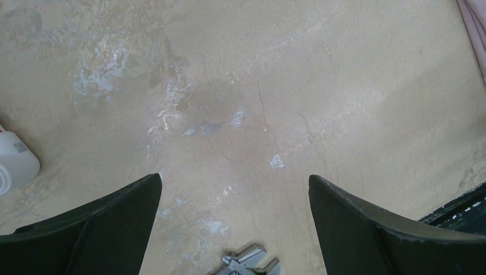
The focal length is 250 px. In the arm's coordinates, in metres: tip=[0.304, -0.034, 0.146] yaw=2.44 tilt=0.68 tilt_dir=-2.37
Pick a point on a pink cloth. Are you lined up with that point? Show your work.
Pink cloth: pixel (473, 22)
Where the gripper would land if lowered straight down: (229, 140)
Gap right in the image ≈ 0.280 m
Gap up in the image ≈ 0.136 m
Image right, in the arm's axes = (cos(yaw), sin(yaw)) = (cos(2.44), sin(2.44)) = (-0.764, 0.645)
Image up, in the arm's axes = (-sin(yaw), cos(yaw)) = (-0.645, -0.764)
Move = gap right × image right + gap up × image up = 0.280 × (-0.764, 0.645) + 0.136 × (-0.645, -0.764) = (-0.302, 0.077) m
New position = tip + move = (0.304, -0.034) + (-0.302, 0.077) = (0.002, 0.043) m
Distance to move = √((-0.302)² + 0.077²) = 0.312 m
Lined up (within 0.02 m)? 0.312 ≥ 0.02, so no
